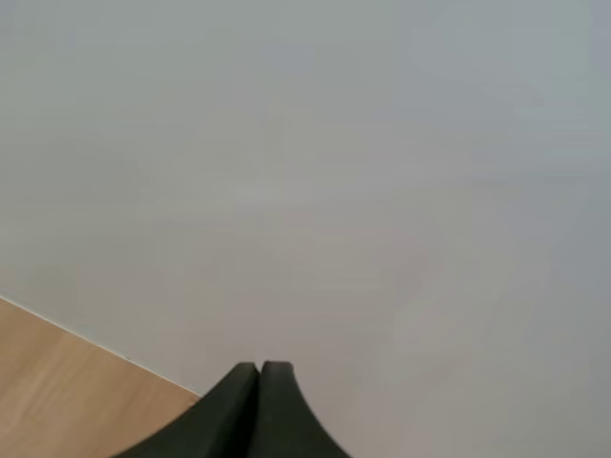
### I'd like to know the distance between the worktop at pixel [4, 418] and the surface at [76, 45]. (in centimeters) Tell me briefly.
29.5 centimeters

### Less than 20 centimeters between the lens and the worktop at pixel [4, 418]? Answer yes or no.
No.

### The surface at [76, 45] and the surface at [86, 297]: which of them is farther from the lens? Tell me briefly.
The surface at [86, 297] is the more distant one.

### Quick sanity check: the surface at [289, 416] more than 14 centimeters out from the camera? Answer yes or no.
No.

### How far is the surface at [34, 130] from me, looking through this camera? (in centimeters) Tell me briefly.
Close to 31.7 centimeters.

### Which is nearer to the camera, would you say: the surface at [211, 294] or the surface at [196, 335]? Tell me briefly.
I'd say the surface at [211, 294].

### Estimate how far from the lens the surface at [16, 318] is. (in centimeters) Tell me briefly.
I'd estimate 42.4 centimeters.

